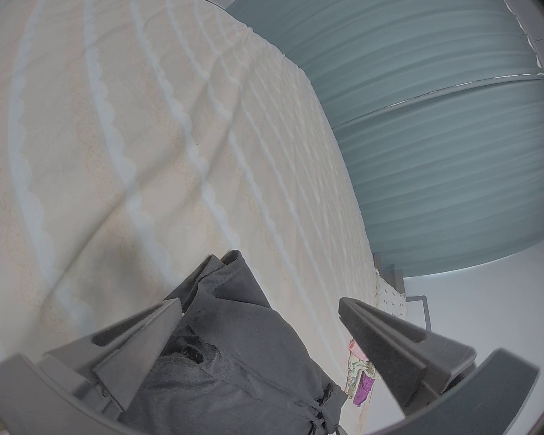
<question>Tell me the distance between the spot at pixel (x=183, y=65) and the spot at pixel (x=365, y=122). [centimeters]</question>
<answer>It comes to 148.1 cm.</answer>
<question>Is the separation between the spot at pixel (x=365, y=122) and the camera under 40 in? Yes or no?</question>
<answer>no</answer>
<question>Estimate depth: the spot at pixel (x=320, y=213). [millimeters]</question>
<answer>That's 454 mm.</answer>
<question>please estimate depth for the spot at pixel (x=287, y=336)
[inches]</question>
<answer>Roughly 8.6 in.</answer>
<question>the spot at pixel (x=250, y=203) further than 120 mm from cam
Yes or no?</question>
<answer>yes</answer>
